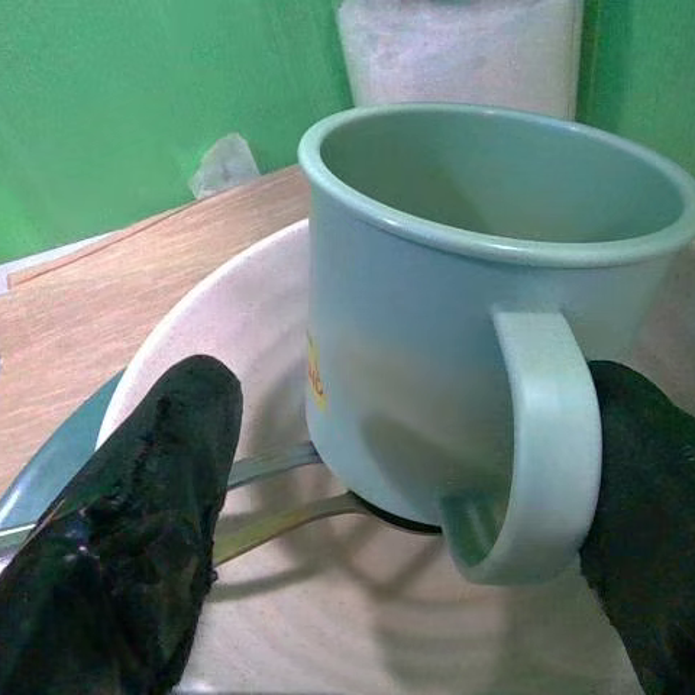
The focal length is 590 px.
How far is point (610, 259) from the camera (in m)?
0.088
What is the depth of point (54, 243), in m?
0.360
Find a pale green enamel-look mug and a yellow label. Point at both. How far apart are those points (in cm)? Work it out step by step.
Pale green enamel-look mug: pixel (494, 246), depth ≈ 8.6 cm
Yellow label: pixel (317, 387), depth ≈ 13.9 cm
Offset across the image ≈ 3.8 cm
Depth offset = 13.9 − 8.6 = 5.3 cm
Total distance = √(offset across the image² + depth offset²) = √(3.8² + 5.3²) = 6.5 cm
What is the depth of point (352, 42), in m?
0.254
